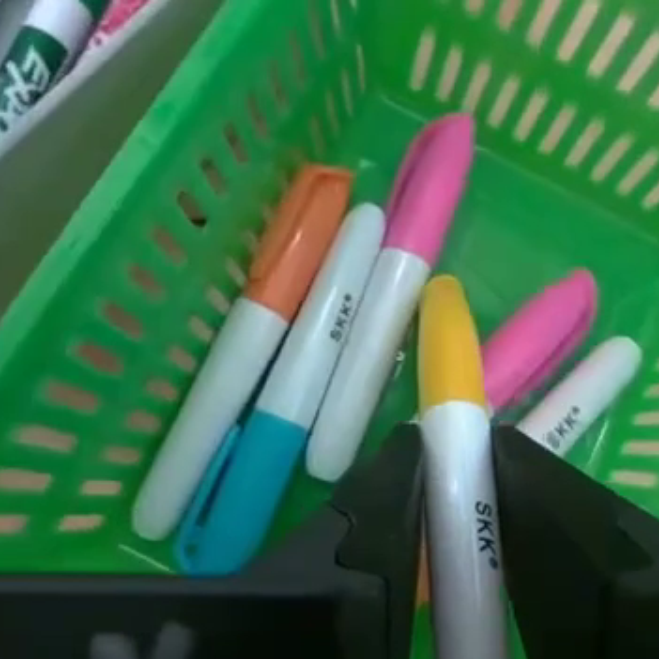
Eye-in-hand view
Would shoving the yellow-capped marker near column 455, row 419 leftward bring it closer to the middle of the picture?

yes

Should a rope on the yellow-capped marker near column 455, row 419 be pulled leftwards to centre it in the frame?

yes

